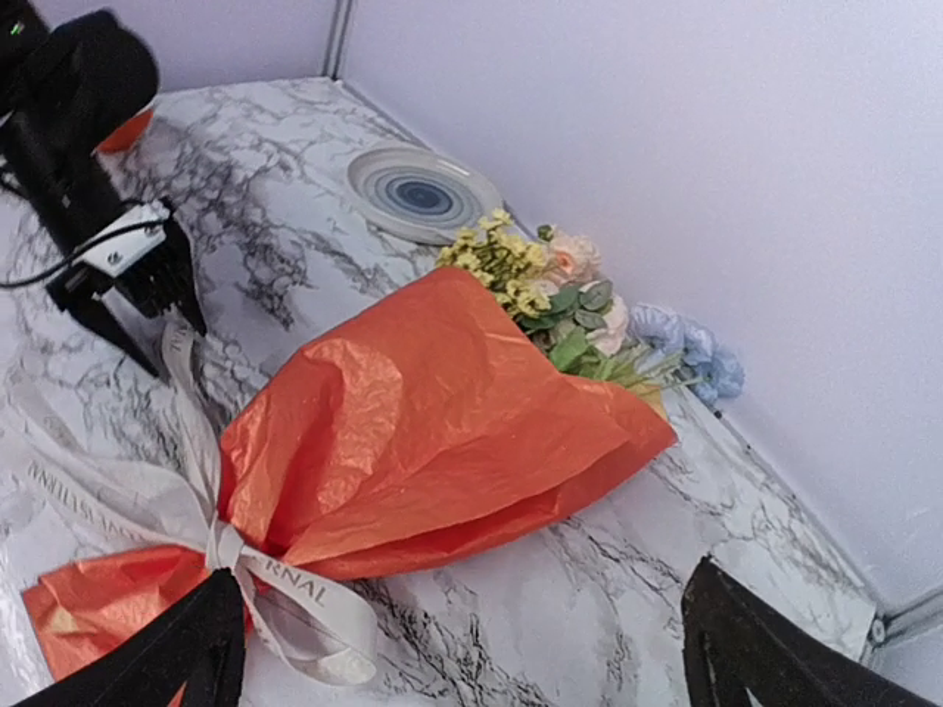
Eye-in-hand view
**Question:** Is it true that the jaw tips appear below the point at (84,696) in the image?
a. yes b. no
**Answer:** b

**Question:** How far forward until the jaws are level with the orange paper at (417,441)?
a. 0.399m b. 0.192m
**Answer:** b

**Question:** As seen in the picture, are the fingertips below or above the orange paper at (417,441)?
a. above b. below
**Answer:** b

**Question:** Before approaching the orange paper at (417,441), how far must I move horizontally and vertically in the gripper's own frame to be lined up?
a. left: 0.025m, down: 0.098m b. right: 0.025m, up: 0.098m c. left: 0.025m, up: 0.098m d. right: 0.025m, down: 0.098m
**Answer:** a

